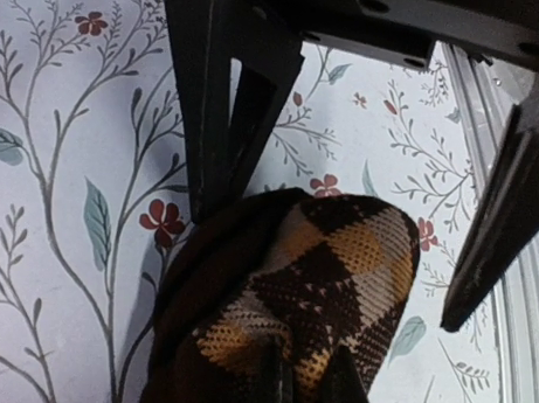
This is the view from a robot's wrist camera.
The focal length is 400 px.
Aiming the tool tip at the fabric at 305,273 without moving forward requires 0.0 inches left and 0.8 inches up.
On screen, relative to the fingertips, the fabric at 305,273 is higher.
